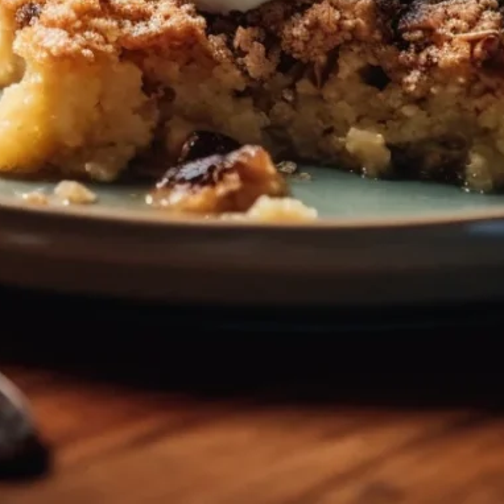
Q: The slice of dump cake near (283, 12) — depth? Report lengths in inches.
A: about 18.5 in
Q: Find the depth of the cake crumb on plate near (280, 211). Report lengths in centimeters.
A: about 42.2 cm
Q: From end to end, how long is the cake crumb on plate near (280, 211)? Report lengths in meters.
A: about 0.013 m
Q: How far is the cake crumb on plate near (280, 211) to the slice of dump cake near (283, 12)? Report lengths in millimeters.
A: about 57 mm
